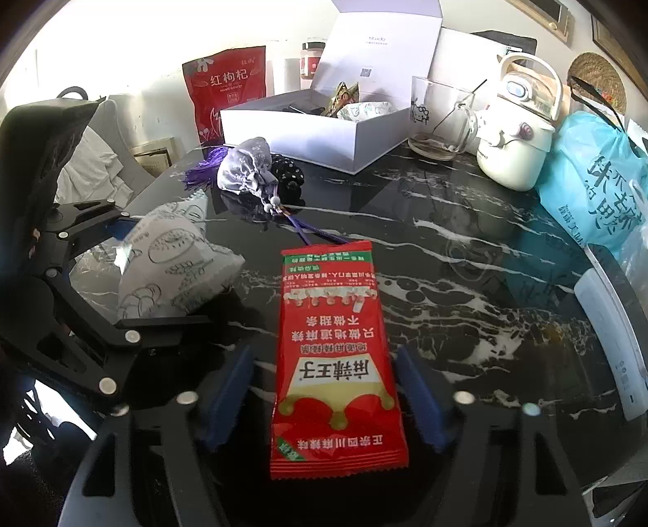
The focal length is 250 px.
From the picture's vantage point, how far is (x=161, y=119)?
69.7cm

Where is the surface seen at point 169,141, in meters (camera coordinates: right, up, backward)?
(-0.593, 0.483, -0.759)

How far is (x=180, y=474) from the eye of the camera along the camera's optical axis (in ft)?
0.12

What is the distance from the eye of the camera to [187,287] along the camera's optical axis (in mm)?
113

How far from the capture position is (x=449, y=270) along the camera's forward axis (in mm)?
165

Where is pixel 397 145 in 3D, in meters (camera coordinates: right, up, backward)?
(0.107, 0.174, -0.331)

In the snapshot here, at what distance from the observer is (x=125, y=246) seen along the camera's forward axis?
0.11 metres

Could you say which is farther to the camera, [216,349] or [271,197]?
[271,197]

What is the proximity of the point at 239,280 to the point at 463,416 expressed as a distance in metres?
0.14

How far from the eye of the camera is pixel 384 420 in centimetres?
9.0

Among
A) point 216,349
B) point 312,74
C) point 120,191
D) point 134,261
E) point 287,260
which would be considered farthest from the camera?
point 120,191

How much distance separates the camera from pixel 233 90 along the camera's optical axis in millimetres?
334

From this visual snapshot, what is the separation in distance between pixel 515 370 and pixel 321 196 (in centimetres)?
20.8

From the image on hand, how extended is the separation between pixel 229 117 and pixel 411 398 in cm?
38.0

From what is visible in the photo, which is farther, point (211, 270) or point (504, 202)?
point (504, 202)

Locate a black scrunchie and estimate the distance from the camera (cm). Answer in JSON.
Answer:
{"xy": [289, 168], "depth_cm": 21.7}

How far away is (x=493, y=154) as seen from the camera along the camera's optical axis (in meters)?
0.25

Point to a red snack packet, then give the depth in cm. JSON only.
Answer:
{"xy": [334, 366], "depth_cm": 10.9}

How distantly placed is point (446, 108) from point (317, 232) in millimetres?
238
